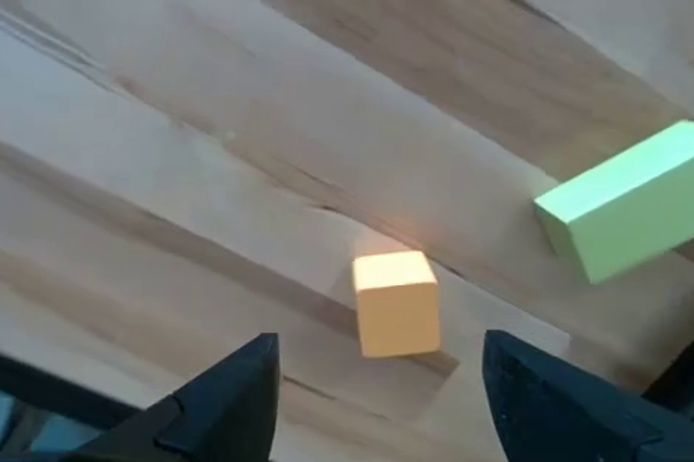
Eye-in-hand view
Along the image's horizontal, which way should someone push the brightly pale block at (396, 281) to move it toward the green block at (647, 201), left or right?
Answer: Right
Suppose a toss meant for the green block at (647, 201) hit the brightly pale block at (396, 281) instead. Did it go wide to the right or left of the target, as seen by the camera?
Answer: Left
If the photo were a map with north at the top, would the green block at (647, 201) be south of the brightly pale block at (396, 281)?
Answer: No
